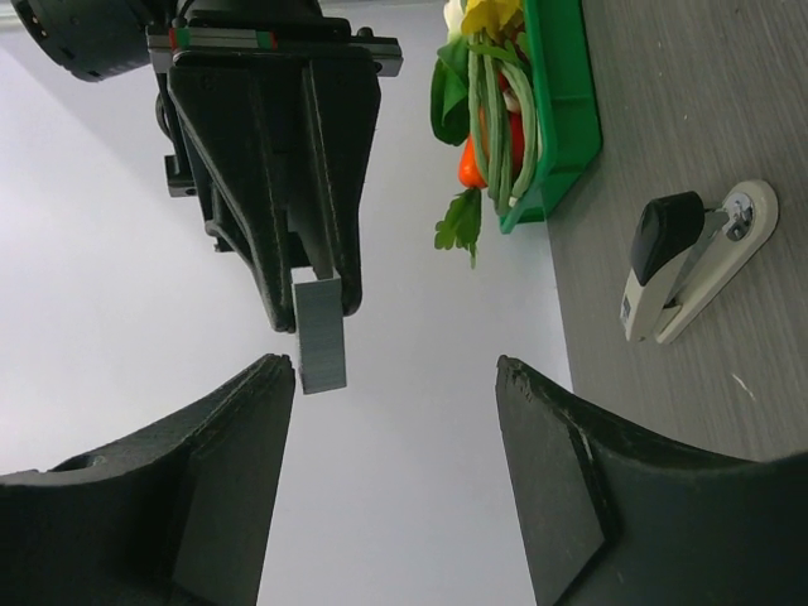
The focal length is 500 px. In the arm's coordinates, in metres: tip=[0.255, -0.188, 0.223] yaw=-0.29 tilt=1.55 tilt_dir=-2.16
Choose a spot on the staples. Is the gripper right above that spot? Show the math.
Staples: at (321, 337)
Going straight down, the gripper lands: right of the picture
Offset right in the picture ≈ -0.019 m
Offset up in the picture ≈ 0.009 m
Picture right, in the arm's axes = (cos(yaw), sin(yaw)) = (cos(-0.29), sin(-0.29)) = (0.958, -0.286)
Picture up, in the arm's axes = (-sin(yaw), cos(yaw)) = (0.286, 0.958)
Move = offset right · picture right + offset up · picture up = -0.019 · (0.958, -0.286) + 0.009 · (0.286, 0.958) = (-0.016, 0.014) m
Goal = tip + move = (0.255, -0.188) + (-0.016, 0.014) = (0.239, -0.174) m
Distance to move = √((-0.016)² + 0.014²) = 0.021 m
Lined up (within 0.02 m)? 0.021 ≥ 0.02, so no
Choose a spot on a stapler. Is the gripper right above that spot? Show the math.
Stapler: at (695, 269)
Going straight down, the gripper lands: right of the picture
Offset right in the picture ≈ 0.069 m (measured parallel to the ground, though from here the point appears left of the landing spot)
Offset up in the picture ≈ -0.157 m
Picture right, in the arm's axes = (cos(yaw), sin(yaw)) = (cos(-0.29), sin(-0.29)) = (0.958, -0.286)
Picture up, in the arm's axes = (-sin(yaw), cos(yaw)) = (0.286, 0.958)
Move = offset right · picture right + offset up · picture up = 0.069 · (0.958, -0.286) + (-0.157) · (0.286, 0.958) = (0.021, -0.170) m
Goal = tip + move = (0.255, -0.188) + (0.021, -0.170) = (0.276, -0.358) m
Distance to move = √(0.021² + (-0.170)²) = 0.171 m
Lined up (within 0.02 m)? 0.171 ≥ 0.02, so no
